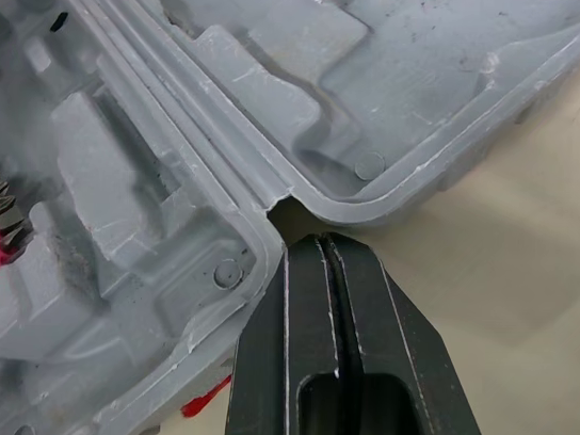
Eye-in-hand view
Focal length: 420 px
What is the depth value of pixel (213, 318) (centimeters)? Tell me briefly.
From the lens, pixel (213, 318) is about 8.9 centimeters away.
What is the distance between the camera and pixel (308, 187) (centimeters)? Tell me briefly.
Pixel (308, 187) has a depth from the camera of 9.5 centimeters.
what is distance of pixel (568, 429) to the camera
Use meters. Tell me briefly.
From the lens, pixel (568, 429) is about 0.080 meters away.
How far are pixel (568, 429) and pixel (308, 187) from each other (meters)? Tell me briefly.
Measured point to point, pixel (568, 429) and pixel (308, 187) are 0.070 meters apart.
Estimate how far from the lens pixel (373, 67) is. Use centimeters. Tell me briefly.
The estimated depth of pixel (373, 67) from the camera is 11.6 centimeters.
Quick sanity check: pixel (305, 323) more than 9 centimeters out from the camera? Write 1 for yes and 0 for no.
0
